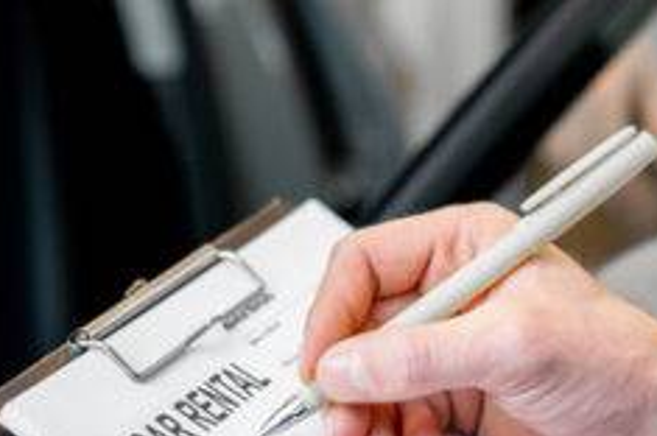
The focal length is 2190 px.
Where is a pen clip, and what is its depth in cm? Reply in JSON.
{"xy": [580, 169], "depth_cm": 68.5}
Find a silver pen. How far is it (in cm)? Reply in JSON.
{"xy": [510, 247], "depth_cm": 67.2}
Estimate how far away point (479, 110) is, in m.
0.89
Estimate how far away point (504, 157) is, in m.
0.90
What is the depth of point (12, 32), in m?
0.94
